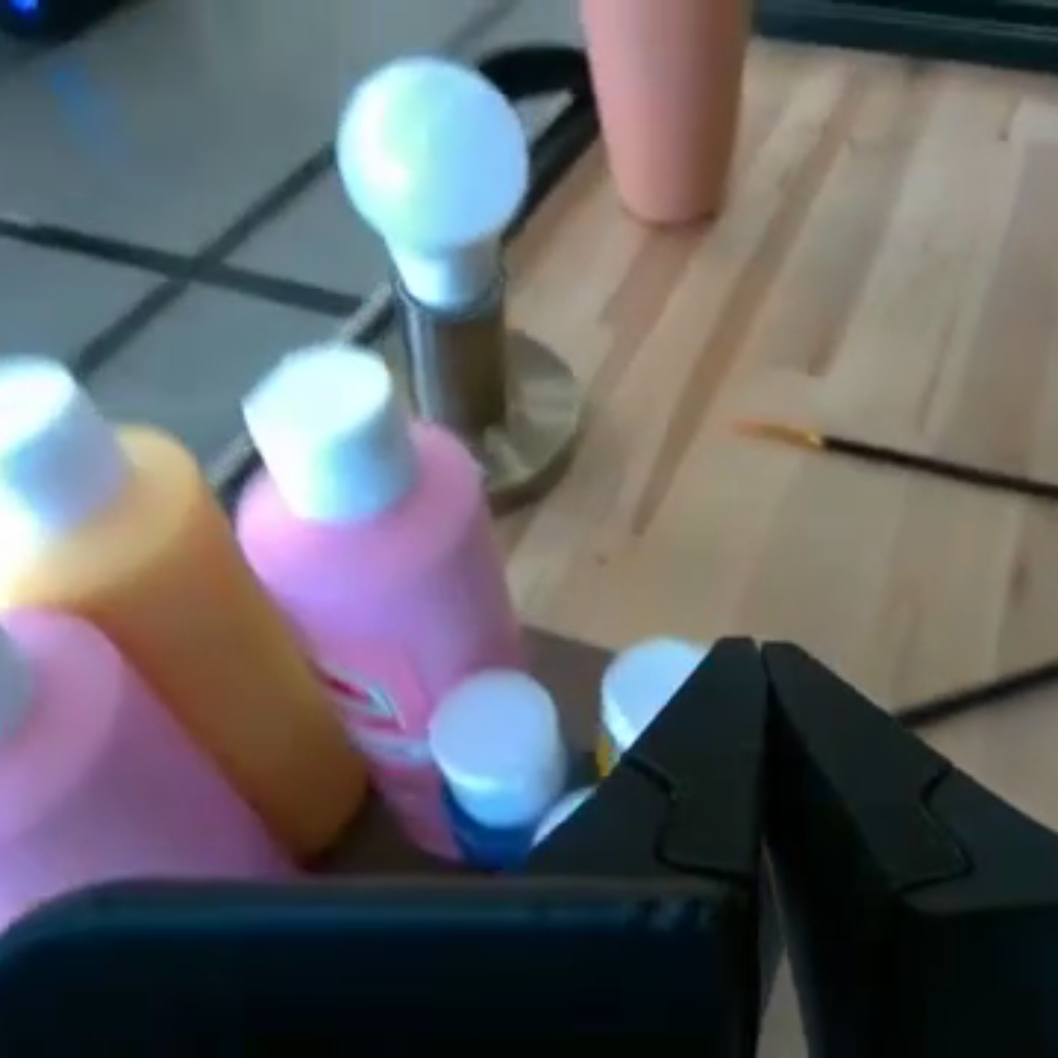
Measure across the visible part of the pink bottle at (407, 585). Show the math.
True size: about 4.3 cm
Opposite edges: (306, 643), (493, 537)
Apparent size = sqrt((493 - 306)^2 + (643 - 537)^2) = 215 px
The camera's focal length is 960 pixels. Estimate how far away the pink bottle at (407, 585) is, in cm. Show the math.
Depth = focal length * true size / apparent size = 960 * 4.3 / 215 = 19.2 cm
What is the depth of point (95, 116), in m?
2.508
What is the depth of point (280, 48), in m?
2.736
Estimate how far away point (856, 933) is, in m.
0.067
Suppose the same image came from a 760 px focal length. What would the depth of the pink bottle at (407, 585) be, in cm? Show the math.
Depth = focal length * true size / apparent size = 760 * 4.3 / 215 = 15.2 cm
